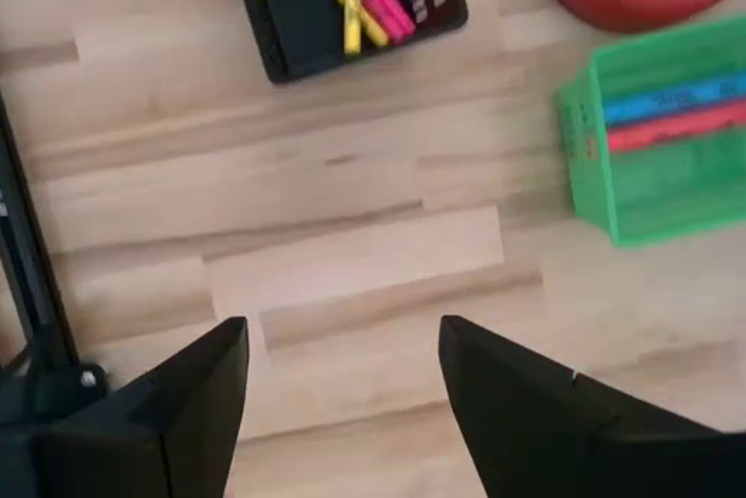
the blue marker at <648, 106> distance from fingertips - 30 centimetres
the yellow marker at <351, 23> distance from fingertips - 24 centimetres
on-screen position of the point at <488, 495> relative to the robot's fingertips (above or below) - below
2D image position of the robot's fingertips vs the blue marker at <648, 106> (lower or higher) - lower
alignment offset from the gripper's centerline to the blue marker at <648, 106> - right 21 centimetres / up 5 centimetres
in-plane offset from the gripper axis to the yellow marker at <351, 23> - right 2 centimetres / up 10 centimetres
